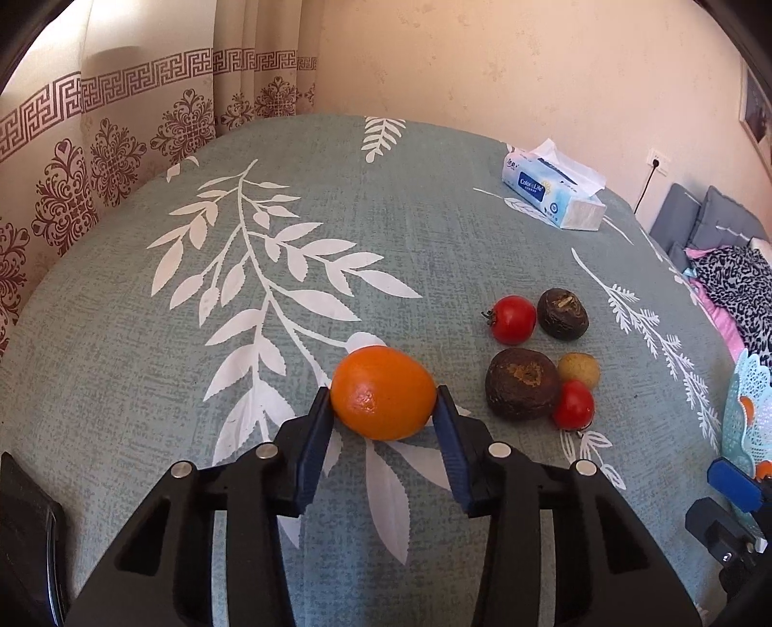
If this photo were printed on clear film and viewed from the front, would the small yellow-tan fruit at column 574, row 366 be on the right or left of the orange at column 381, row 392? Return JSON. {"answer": "right"}
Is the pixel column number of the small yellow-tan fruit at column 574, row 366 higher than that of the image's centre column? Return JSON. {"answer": "yes"}
